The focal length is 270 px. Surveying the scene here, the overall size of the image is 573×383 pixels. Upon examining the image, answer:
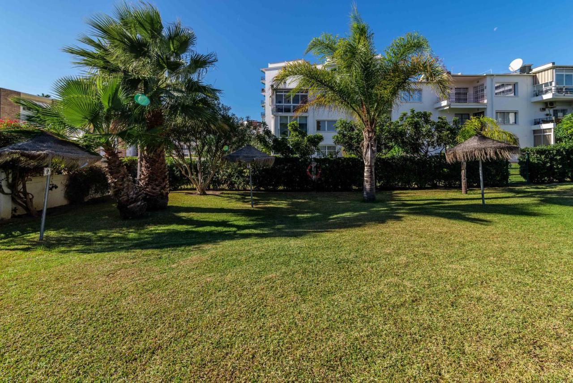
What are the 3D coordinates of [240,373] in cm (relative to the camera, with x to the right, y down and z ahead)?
(-36, 143, 214)

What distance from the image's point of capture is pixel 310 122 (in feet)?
91.4

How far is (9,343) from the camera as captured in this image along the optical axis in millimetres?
2510

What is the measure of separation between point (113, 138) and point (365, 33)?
9.93m

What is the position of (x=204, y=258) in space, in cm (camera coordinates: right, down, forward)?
(-146, 118, 481)

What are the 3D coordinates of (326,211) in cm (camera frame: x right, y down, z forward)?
(142, 71, 970)

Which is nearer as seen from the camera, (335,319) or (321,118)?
(335,319)

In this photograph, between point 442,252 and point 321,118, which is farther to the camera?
point 321,118

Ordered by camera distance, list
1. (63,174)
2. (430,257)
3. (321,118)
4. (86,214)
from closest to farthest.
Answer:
1. (430,257)
2. (86,214)
3. (63,174)
4. (321,118)

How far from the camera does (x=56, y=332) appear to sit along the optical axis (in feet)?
8.73

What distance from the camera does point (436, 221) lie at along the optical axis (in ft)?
23.5

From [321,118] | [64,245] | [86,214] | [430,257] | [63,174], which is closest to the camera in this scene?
[430,257]

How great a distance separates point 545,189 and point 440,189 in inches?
172

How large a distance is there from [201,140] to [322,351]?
1271cm

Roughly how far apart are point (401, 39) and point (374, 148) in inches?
166

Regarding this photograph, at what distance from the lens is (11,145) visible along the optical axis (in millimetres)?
6797

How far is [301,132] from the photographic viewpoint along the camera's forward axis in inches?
680

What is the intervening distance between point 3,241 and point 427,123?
18754 millimetres

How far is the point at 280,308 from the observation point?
3.05 metres

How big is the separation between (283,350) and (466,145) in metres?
11.5

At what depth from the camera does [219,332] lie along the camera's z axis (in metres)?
2.63

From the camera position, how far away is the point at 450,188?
1555cm

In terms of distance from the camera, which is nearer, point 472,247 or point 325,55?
point 472,247
